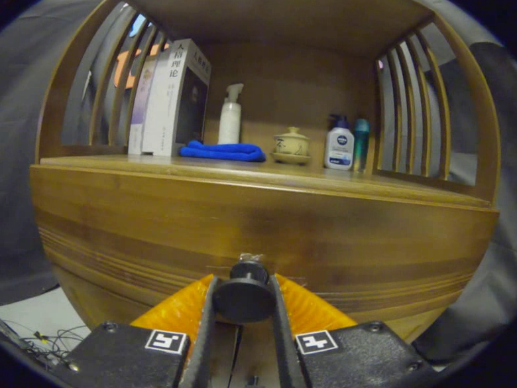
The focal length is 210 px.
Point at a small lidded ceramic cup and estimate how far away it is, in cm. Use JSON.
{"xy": [291, 145], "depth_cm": 39.8}
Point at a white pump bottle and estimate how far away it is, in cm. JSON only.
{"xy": [339, 144], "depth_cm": 42.3}
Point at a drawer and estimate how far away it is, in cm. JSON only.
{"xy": [262, 237], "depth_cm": 13.4}
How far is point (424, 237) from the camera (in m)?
0.125
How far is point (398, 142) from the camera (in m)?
0.338
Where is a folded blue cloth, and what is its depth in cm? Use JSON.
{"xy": [223, 150], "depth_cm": 34.8}
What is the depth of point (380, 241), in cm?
13.0
